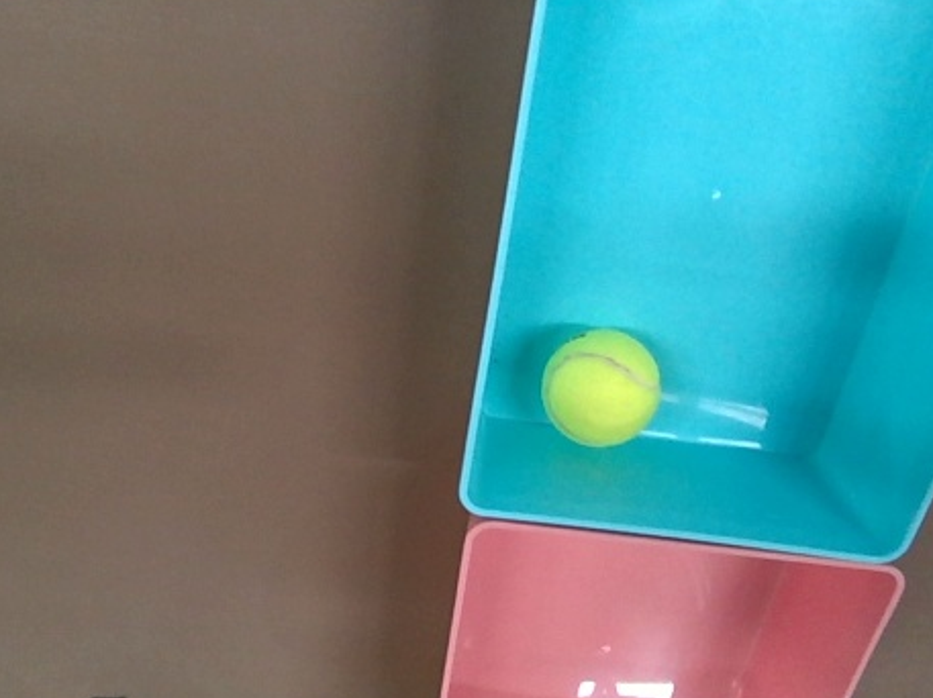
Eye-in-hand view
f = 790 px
Ignore everything else; how wide is the tennis ball? [centimeters] around 6.4 cm
In the actual world, the tennis ball seen at (601, 380) is how far from the blue bin seen at (791, 164)? [centimeters] around 15.6 cm
